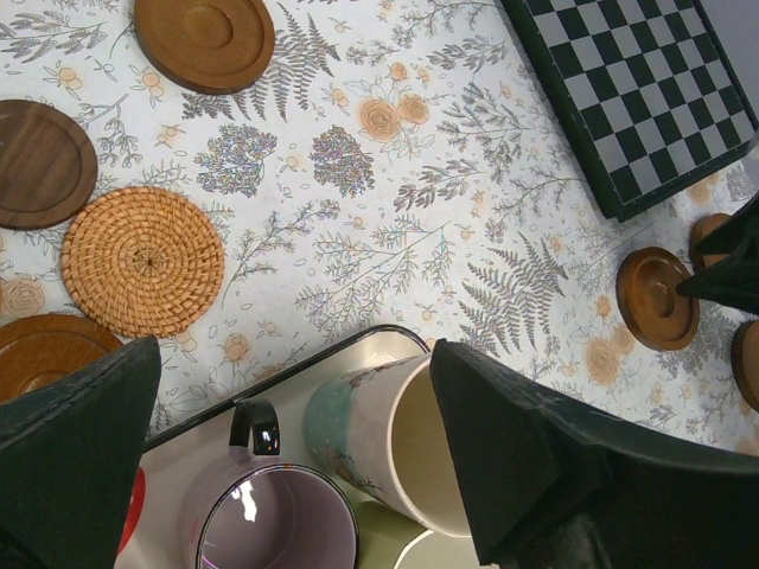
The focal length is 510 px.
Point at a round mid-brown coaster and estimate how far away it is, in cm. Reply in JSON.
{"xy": [144, 257], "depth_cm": 34.8}
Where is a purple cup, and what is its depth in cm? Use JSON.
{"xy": [266, 510], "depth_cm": 34.2}
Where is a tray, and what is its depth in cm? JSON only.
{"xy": [182, 449], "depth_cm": 33.3}
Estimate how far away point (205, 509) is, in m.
0.261
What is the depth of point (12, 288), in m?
0.321
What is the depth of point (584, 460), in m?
0.073
